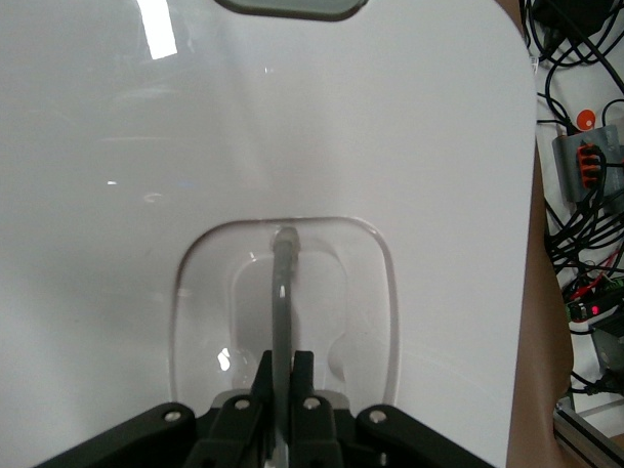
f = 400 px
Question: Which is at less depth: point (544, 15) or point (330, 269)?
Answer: point (330, 269)

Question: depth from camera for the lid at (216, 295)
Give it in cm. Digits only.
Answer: 18.3

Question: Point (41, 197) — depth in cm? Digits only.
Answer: 16.4

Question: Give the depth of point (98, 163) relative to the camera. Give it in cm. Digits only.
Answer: 16.7

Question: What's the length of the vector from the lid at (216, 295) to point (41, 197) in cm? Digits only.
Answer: 8.3

